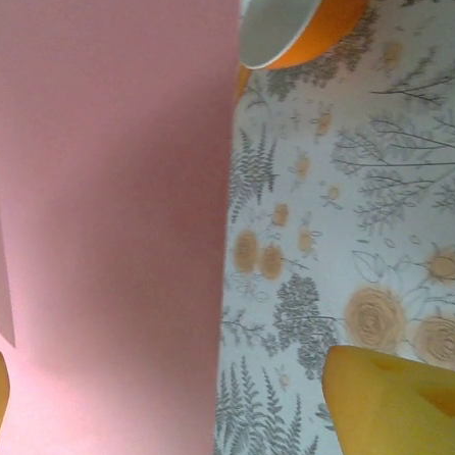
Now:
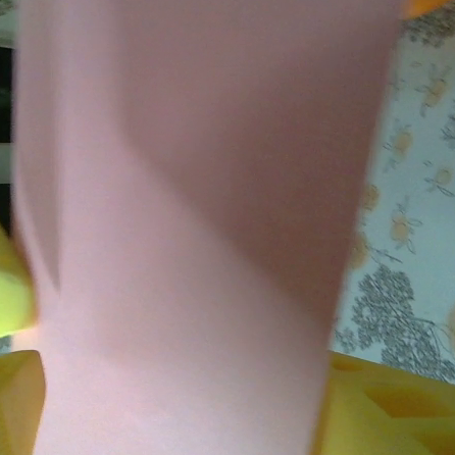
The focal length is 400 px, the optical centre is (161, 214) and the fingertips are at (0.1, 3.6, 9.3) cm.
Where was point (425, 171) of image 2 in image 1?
[321, 190]
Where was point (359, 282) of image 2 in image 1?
[277, 290]
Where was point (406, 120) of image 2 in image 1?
[304, 148]
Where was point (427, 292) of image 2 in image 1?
[328, 292]
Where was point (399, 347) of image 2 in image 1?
[310, 343]
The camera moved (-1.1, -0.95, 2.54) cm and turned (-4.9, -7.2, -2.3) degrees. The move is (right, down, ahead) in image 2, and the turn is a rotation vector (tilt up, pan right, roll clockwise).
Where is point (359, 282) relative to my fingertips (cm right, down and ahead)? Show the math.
Match in image 1: (277, 290)
Lens distortion: small
Corrected for the turn = (277, 290) rotated by (4.9, 7.2, 2.3) degrees = (329, 263)
Disparity in x = 329 - 359 = -30 px
Pixels from centre = 329 - 161 = 168 px
Depth = (focal length · move right - pixels from centre · move ahead) / disparity = (400 · (-1.1) - 168 · 2.54) / (-30) = (-440 - 426.72) / (-30) = -866.72 / (-30) = 28.9 cm
Right of the camera ≈ 14.5 cm
Down from the camera ≈ 4.9 cm
From the fingertips = (right, down, depth) - fingertips = (14.5, 4.9, 28.9) - (0.1, 3.6, 9.3) = (14.4, 1.3, 19.6) cm
Between the fingers? no
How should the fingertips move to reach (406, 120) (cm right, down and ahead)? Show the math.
Match in image 1: (304, 148)
Lens distortion: small
Corrected for the turn = (304, 148) rotated by (4.9, 7.2, 2.3) degrees = (370, 115)
Disparity in x = 370 - 406 = -36 px
Pixels from centre = 370 - 161 = 209 px
Depth = (focal length · move right - pixels from centre · move ahead) / disparity = (400 · (-1.1) - 209 · 2.54) / (-36) = (-440 - 530.86) / (-36) = -970.86 / (-36) = 27.0 cm
Right of the camera ≈ 16.8 cm
Down from the camera ≈ -6.4 cm
From the fingertips = (right, down, depth) - fingertips = (16.8, -6.4, 27.0) - (0.1, 3.6, 9.3) = (16.7, -10.0, 17.7) cm
Between the fingers? no
